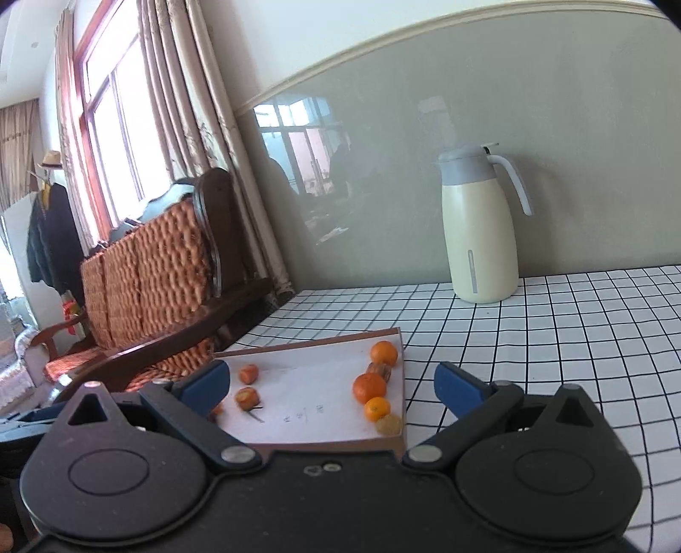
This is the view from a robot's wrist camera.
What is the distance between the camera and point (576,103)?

Looks like 38.7 centimetres.

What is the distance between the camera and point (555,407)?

Looks like 6.6 centimetres.

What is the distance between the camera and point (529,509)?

Looks like 3.6 centimetres.

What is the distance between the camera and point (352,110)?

Looks like 63.3 centimetres.

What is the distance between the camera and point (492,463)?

Looks like 5.0 centimetres.

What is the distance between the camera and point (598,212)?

Looks like 44.8 centimetres.

